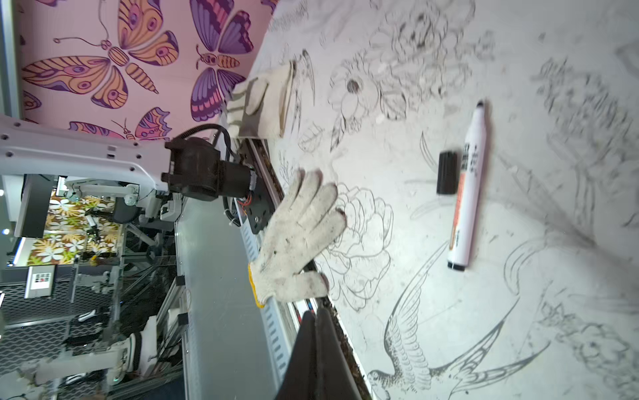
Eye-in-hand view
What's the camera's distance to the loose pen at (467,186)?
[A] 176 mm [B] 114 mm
A
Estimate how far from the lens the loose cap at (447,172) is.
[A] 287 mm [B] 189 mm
B
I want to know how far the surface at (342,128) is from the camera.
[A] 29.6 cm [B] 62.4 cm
A
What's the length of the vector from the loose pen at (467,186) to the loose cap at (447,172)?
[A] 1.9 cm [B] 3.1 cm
A
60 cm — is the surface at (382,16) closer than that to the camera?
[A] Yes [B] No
A
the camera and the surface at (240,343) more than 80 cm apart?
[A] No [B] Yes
A
